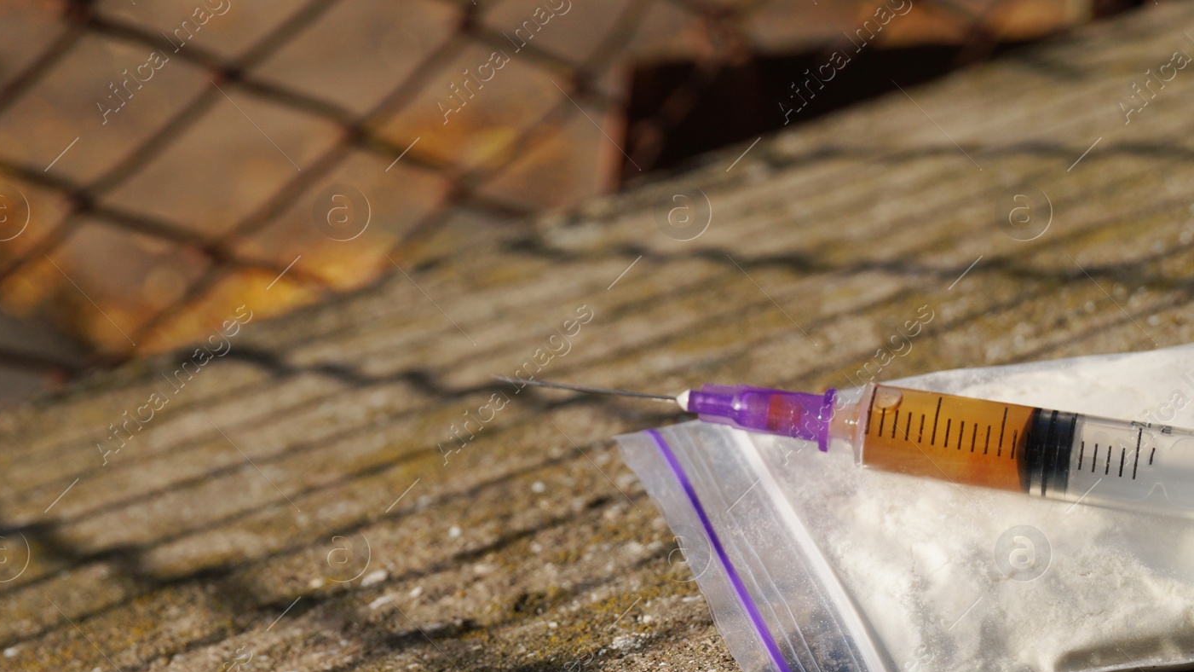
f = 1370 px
**Question:** Range to the purple needle hub in centimetres? Just the number.
**Answer:** 18.6

**Question:** Range to the purple zipper seal in centimetres? Just the number.
**Answer:** 17.5

**Question:** Range to the spot at pixel column 900, row 408 in centimetres? Just the number.
**Answer:** 18.0

